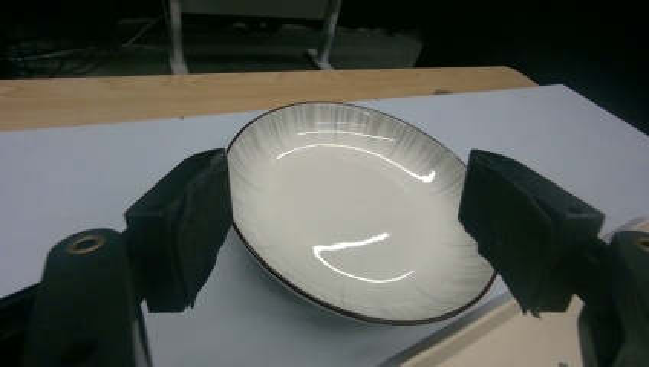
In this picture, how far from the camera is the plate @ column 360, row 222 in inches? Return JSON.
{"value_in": 9.2}

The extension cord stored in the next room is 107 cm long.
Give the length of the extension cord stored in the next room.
107 cm

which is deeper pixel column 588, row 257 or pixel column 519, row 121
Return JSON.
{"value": "pixel column 519, row 121"}

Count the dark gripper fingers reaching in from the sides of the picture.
Two

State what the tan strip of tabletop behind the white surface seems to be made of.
Wood

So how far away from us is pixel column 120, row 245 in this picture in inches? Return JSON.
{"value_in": 2.6}

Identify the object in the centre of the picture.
It is a shiny whitish plate with a thin dark rim.

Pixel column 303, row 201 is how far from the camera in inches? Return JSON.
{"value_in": 9.3}

